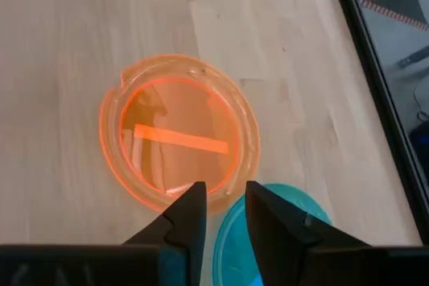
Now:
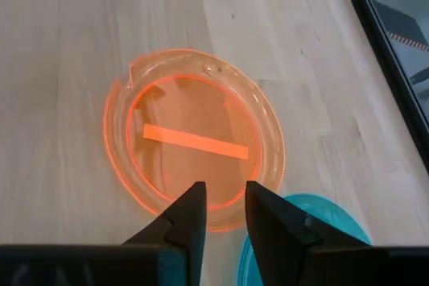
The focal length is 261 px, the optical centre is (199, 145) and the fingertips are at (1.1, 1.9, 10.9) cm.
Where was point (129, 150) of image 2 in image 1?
[122, 150]
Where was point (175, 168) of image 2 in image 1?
[163, 164]
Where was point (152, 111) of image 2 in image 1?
[142, 112]
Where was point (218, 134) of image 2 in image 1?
[201, 131]
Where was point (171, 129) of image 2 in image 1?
[158, 128]
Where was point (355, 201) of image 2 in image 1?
[323, 189]
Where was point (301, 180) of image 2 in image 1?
[274, 171]
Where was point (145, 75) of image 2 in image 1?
[135, 80]
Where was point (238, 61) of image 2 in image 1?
[221, 62]
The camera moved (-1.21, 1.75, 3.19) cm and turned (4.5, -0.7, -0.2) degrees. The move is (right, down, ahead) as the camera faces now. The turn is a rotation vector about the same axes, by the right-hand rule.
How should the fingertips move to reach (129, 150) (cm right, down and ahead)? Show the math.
In image 1: (122, 150)
Lens distortion: small
Corrected for the turn = (122, 150) rotated by (-4.5, 0.7, 0.2) degrees = (125, 170)
Disparity in y = 170 - 150 = 20 px
Pixels from centre = 170 - 145 = 25 px
Depth = (focal length * move down - pixels from centre * move ahead) / disparity = (261 * 1.75 - 25 * 3.19) / 20 = (456.75 - 79.75) / 20 = 377 / 20 = 18.9 cm
Right of the camera = (x - centre x) * depth / focal length = (129 - 199) * 18.9 / 261 = -5.1 cm
Down from the camera = (y - centre y) * depth / focal length = (150 - 145) * 18.9 / 261 = 0.4 cm
Offset = (right, down, depth) - fingertips = (-5.1, 0.4, 18.9) - (1.1, 1.9, 10.9) = (-6.2, -1.5, 8.0) cm
Between the fingers? no
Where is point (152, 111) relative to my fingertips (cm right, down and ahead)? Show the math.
In image 1: (142, 112)
Lens distortion: small
Corrected for the turn = (142, 112) rotated by (-4.5, 0.7, 0.2) degrees = (146, 133)
Disparity in y = 133 - 111 = 22 px
Pixels from centre = 133 - 145 = -12 px
Depth = (focal length * move down - pixels from centre * move ahead) / disparity = (261 * 1.75 - (-12) * 3.19) / 22 = (456.75 - (-38.28)) / 22 = 495.03 / 22 = 22.5 cm
Right of the camera = (x - centre x) * depth / focal length = (152 - 199) * 22.5 / 261 = -4.1 cm
Down from the camera = (y - centre y) * depth / focal length = (111 - 145) * 22.5 / 261 = -2.9 cm
Offset = (right, down, depth) - fingertips = (-4.1, -2.9, 22.5) - (1.1, 1.9, 10.9) = (-5.2, -4.8, 11.6) cm
Between the fingers? no
